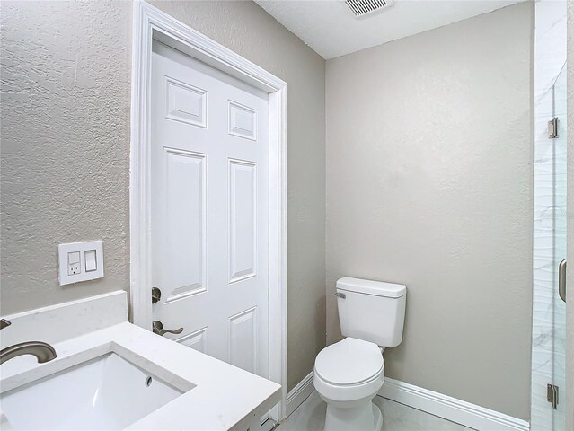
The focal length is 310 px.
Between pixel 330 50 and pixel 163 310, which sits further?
pixel 330 50

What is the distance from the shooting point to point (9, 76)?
0.80 m

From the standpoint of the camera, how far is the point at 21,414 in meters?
0.71

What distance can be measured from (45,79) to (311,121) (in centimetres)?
147

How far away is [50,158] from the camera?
871 mm

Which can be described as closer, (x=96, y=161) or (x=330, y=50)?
(x=96, y=161)

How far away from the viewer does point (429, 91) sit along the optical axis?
1.84m

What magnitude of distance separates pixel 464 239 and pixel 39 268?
1925mm

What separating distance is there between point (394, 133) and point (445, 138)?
0.96 ft

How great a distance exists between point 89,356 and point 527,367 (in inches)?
77.9

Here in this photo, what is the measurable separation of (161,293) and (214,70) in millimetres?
1052

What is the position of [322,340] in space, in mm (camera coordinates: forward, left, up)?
(2213, -258, -901)

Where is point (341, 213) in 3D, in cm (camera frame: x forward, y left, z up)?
(215, -38, 2)

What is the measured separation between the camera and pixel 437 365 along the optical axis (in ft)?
6.04

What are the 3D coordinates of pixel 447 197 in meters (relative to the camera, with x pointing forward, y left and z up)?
(1.80, -0.94, 0.11)

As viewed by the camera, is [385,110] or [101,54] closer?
[101,54]

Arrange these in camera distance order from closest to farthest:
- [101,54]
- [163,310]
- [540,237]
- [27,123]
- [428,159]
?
[27,123], [101,54], [163,310], [540,237], [428,159]

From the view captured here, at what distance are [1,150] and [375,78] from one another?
1.93m

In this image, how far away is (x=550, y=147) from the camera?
148 cm

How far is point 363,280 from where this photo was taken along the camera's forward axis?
2021mm

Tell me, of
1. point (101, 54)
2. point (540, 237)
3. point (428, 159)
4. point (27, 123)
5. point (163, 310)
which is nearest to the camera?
point (27, 123)

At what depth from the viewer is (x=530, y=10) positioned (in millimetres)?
1569

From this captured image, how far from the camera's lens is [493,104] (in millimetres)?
1668
